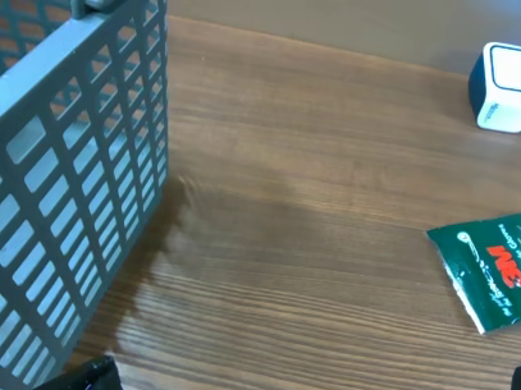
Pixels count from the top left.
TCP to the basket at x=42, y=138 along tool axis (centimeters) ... 15.3
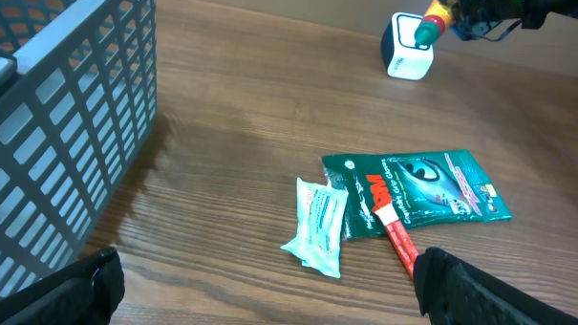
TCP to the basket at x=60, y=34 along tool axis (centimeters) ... 12.9
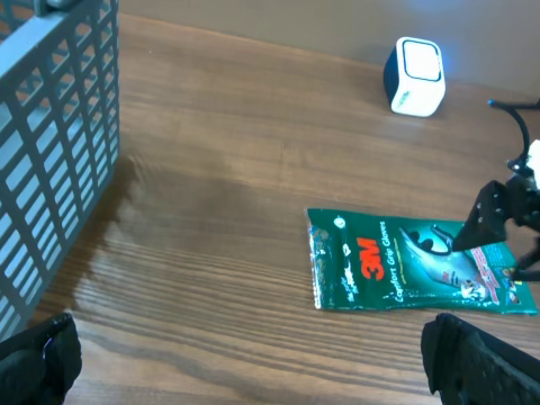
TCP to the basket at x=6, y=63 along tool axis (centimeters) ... 15.2
